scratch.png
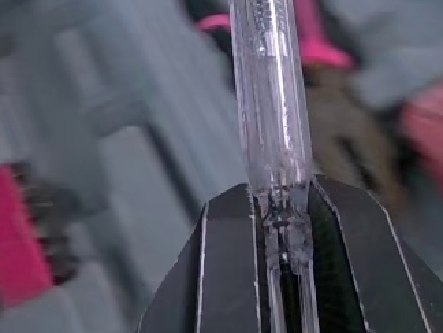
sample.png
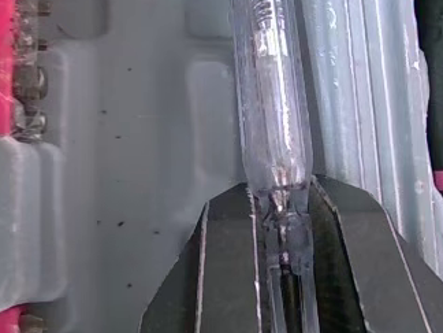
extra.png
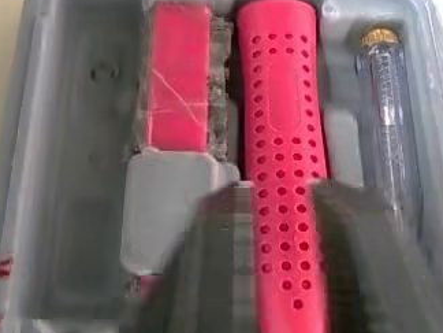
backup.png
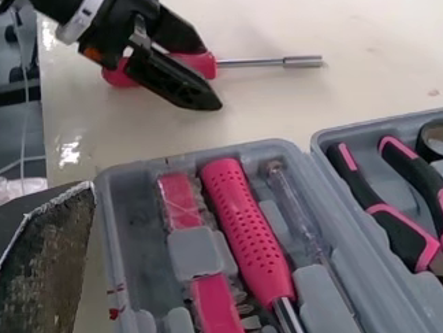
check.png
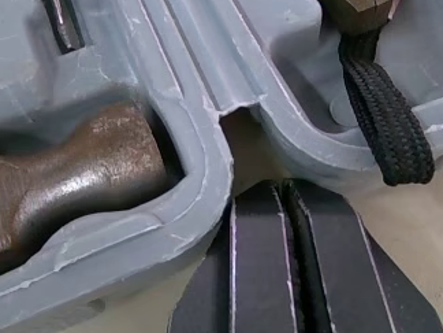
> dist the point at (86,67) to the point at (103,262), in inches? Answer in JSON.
{"estimate_in": 1.5}
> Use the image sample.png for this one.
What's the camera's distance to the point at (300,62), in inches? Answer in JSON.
{"estimate_in": 4.0}
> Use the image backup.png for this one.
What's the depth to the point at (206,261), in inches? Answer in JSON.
{"estimate_in": 9.7}
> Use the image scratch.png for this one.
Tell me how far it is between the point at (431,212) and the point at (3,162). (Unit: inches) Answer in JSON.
{"estimate_in": 5.6}
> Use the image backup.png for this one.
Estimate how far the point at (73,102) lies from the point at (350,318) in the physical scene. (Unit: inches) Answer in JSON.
{"estimate_in": 10.3}
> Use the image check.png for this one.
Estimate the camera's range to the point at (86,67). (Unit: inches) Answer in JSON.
{"estimate_in": 3.9}
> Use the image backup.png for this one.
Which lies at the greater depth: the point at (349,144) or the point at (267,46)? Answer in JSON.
{"estimate": "point at (267,46)"}
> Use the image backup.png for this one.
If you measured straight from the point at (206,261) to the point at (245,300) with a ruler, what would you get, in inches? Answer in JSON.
{"estimate_in": 1.0}
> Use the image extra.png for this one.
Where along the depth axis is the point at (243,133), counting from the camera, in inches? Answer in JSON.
{"estimate_in": 5.5}
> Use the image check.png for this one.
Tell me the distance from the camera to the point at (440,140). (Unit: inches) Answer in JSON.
{"estimate_in": 3.3}
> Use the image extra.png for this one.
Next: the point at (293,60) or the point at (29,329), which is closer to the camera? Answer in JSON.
{"estimate": "point at (29,329)"}
